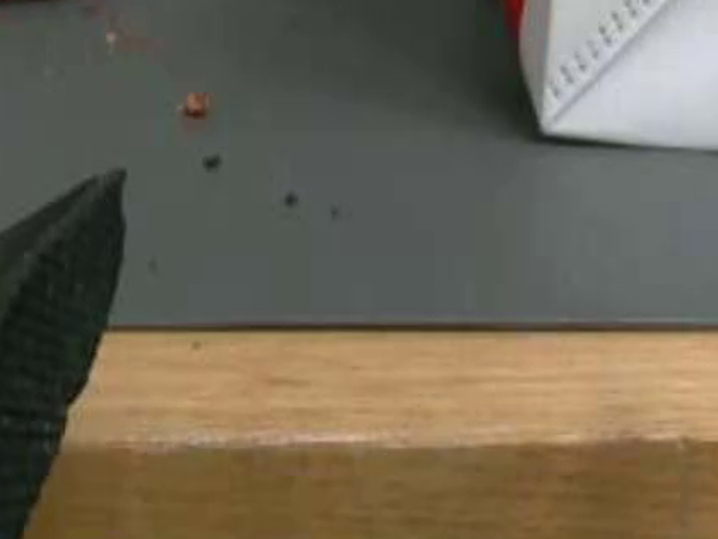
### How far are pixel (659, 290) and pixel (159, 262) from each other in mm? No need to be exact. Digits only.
109

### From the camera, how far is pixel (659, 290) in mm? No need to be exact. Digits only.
174

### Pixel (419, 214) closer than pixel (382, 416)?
nope

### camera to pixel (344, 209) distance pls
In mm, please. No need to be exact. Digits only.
208

